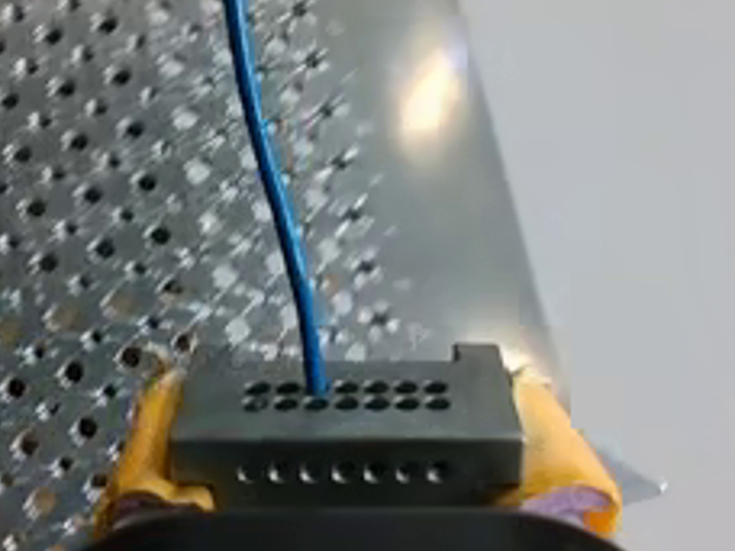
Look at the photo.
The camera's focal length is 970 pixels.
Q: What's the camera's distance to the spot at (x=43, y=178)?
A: Approx. 0.342m
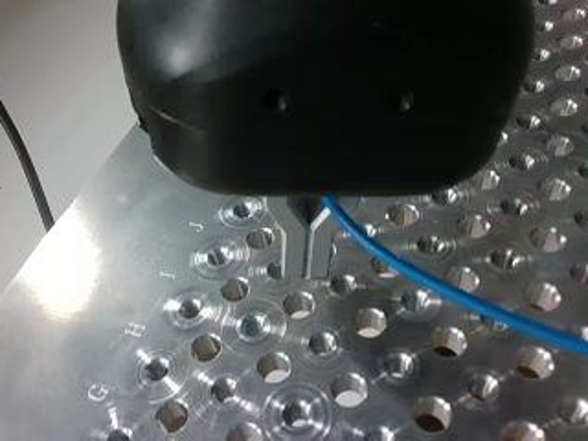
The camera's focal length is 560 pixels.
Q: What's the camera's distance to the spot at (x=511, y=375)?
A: Approx. 0.137m
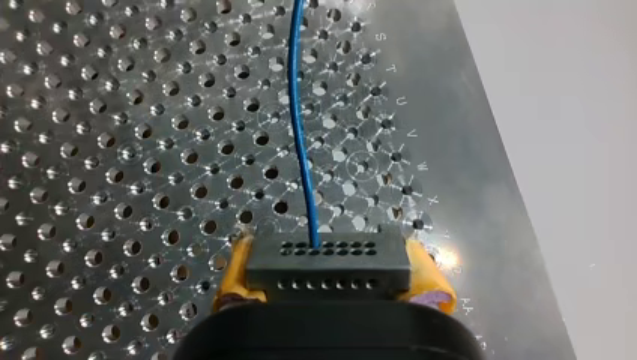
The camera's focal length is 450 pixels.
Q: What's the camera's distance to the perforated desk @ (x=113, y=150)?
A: Approx. 0.245m
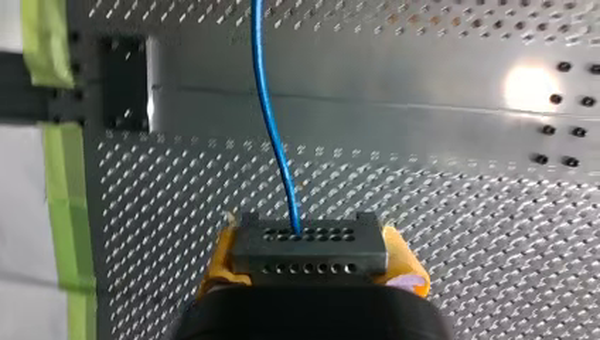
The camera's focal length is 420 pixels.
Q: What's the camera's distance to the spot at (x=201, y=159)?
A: Approx. 0.481m
